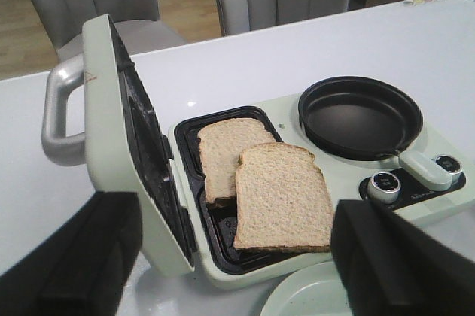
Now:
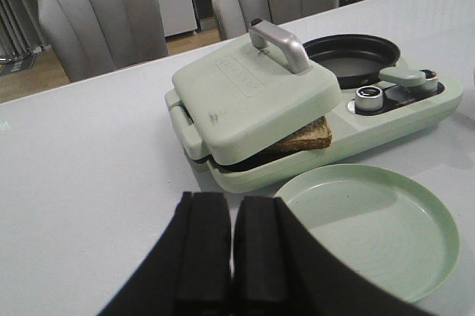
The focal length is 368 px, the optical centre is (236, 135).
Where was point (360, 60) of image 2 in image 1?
[376, 114]
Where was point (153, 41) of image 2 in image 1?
[145, 1]
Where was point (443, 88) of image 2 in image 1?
[464, 181]
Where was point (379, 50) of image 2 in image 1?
[400, 106]
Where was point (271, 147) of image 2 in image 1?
[271, 248]
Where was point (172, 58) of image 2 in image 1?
[165, 53]
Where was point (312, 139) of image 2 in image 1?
[319, 245]
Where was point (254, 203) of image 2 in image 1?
on the gripper
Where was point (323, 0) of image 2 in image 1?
out of view
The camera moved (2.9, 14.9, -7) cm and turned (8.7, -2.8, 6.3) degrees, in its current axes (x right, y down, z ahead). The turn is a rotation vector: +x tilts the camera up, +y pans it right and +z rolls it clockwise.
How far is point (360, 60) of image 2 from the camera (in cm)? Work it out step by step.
Match in image 1: (376, 114)
Lens distortion: small
Corrected for the turn = (376, 114) rotated by (-8.7, 2.8, -6.3) degrees = (397, 153)
Disparity in y = 153 - 60 = 93 px
Pixels from centre = 153 - 135 = 18 px
Depth = (focal length * move down - pixels from centre * move ahead) / disparity = (368 * 14.9 - 18 * (-7)) / 93 = (5483.2 - (-126)) / 93 = 5609.2 / 93 = 60.3 cm
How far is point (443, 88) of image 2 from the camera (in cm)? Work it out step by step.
Match in image 1: (464, 181)
Lens distortion: small
Corrected for the turn = (464, 181) rotated by (-8.7, 2.8, -6.3) degrees = (503, 213)
Disparity in y = 213 - 88 = 125 px
Pixels from centre = 213 - 135 = 78 px
Depth = (focal length * move down - pixels from centre * move ahead) / disparity = (368 * 14.9 - 78 * (-7)) / 125 = (5483.2 - (-546)) / 125 = 6029.2 / 125 = 48.2 cm
